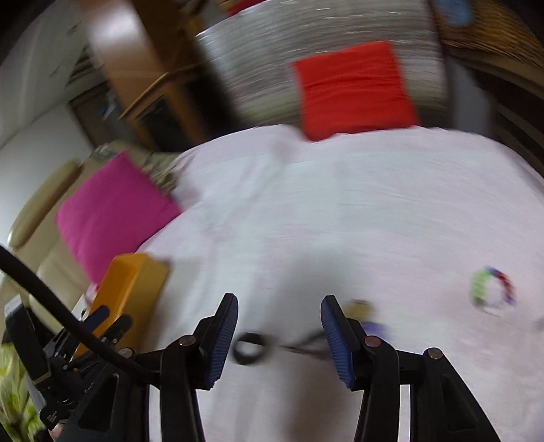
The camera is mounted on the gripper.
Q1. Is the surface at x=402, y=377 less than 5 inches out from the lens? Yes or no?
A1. Yes.

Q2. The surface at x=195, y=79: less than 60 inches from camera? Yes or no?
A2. Yes.

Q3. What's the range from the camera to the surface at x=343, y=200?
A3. 14.2 inches.

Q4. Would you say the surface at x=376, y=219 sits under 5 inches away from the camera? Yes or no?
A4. No.

